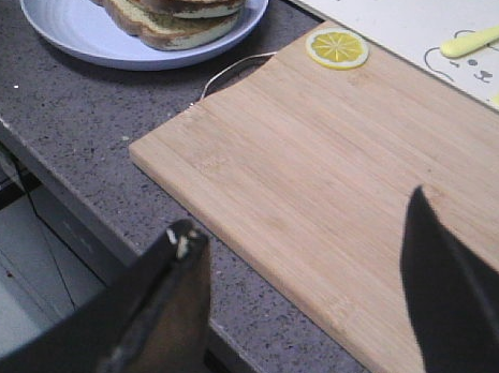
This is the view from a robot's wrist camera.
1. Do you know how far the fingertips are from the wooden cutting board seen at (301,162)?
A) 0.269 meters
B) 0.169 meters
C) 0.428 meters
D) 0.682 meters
A
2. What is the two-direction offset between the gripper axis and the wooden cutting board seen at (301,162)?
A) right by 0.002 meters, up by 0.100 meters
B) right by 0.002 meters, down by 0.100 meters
B
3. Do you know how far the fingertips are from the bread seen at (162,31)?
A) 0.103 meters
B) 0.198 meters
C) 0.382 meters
C
